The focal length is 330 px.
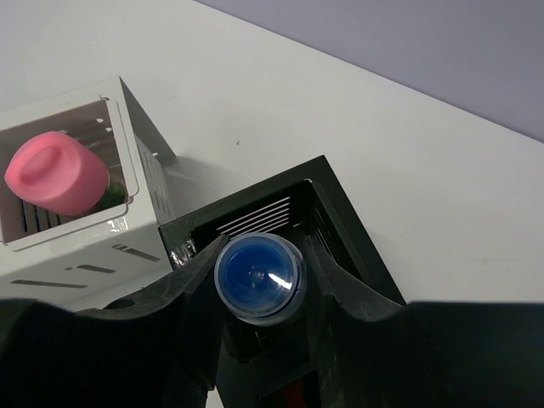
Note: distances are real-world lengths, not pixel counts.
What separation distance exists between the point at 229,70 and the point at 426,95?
22.1 cm

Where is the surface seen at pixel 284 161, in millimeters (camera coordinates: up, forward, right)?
(40, 341, 5)

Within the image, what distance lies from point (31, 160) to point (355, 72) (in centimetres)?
32.0

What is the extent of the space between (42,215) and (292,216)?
6.49 inches

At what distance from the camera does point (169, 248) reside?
0.604 feet

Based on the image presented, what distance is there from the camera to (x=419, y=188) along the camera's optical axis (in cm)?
33.2

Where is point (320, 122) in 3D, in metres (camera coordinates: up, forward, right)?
(0.084, 0.355, 0.044)

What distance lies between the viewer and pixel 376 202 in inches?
12.89

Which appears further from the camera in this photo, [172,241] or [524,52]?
[524,52]

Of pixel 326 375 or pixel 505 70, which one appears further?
pixel 505 70

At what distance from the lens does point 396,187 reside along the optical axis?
333 mm

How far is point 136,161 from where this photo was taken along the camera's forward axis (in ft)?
0.658

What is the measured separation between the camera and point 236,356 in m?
0.167

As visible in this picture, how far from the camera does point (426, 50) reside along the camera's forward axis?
317 mm

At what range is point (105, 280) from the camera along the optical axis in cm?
27.2

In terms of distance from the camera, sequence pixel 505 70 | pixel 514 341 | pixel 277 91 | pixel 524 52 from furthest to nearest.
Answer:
pixel 277 91 > pixel 505 70 > pixel 524 52 > pixel 514 341

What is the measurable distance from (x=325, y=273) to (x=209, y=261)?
38 mm
